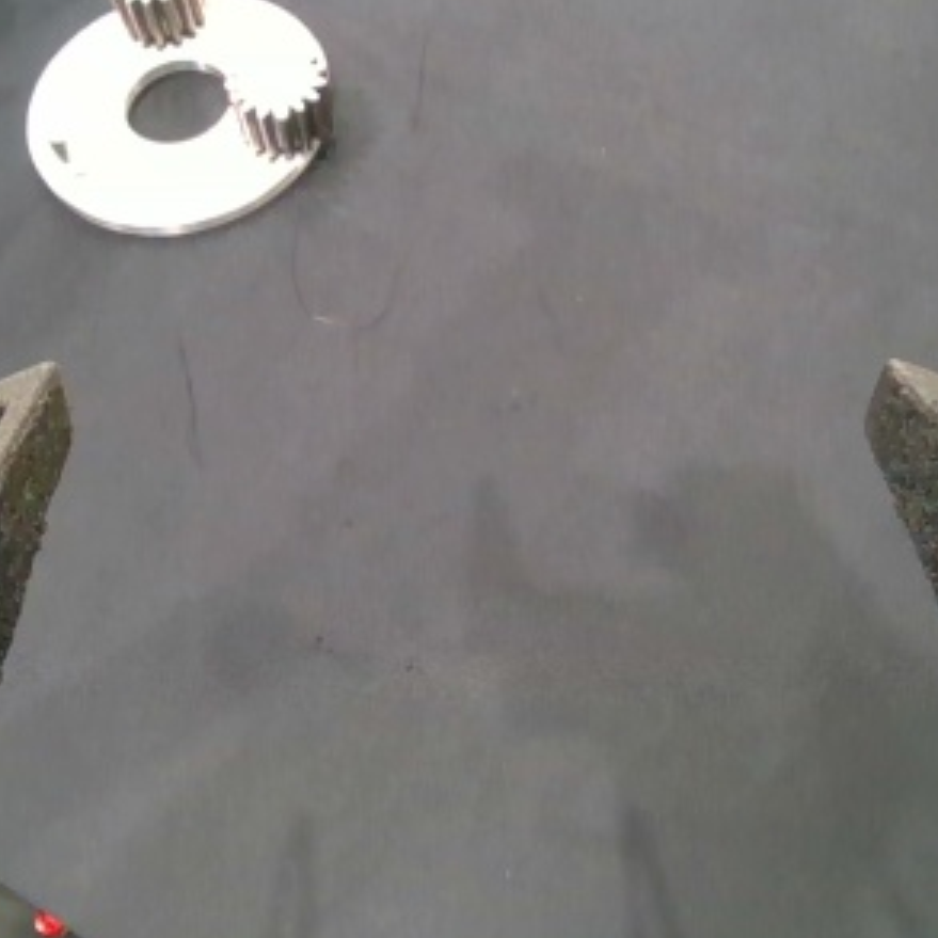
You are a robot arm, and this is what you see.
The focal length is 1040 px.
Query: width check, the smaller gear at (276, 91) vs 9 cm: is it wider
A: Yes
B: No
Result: B
